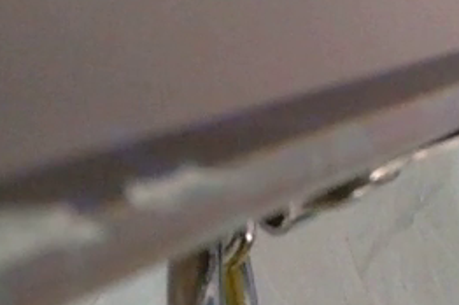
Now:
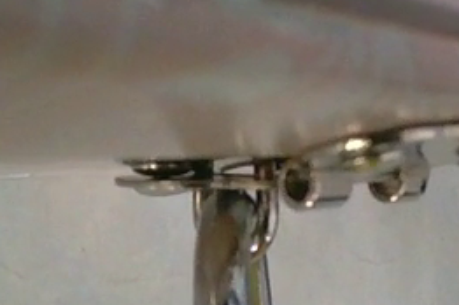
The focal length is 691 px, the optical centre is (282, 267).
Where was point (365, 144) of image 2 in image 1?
moved
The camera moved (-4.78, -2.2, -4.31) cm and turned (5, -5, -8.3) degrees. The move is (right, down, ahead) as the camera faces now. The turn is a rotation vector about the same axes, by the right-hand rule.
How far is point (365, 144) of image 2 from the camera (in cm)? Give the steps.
In image 1: it moved, so can't triangulate
Estimated depth ≈ 6.7 cm
